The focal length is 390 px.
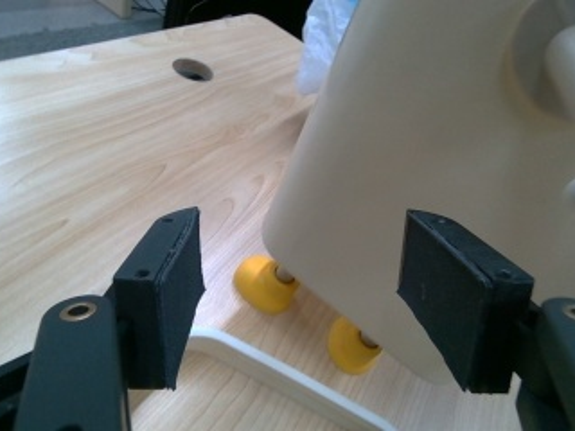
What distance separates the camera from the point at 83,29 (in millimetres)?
1612

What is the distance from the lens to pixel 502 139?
0.126 m

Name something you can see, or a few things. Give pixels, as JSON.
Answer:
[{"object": "cream rectangular ring", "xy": [274, 369]}]

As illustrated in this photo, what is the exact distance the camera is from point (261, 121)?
1.444 feet

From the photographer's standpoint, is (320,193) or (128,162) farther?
(128,162)

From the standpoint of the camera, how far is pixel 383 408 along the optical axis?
265mm

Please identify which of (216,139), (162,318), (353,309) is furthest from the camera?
(216,139)

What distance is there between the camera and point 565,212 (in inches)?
5.02

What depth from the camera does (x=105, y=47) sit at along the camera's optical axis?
421 millimetres

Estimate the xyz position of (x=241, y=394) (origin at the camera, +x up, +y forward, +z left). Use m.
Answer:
(-0.108, 0.234, 0.028)

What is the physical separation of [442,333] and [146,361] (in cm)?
6.1

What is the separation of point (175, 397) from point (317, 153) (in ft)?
0.521

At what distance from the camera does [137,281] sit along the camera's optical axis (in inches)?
2.64

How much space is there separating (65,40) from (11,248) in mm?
1636

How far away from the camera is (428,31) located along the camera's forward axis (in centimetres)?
12.3

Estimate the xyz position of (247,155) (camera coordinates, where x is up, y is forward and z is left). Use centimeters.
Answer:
(6.0, 39.0, 4.1)

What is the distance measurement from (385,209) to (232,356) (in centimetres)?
12.9

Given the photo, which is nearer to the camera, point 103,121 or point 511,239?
point 511,239
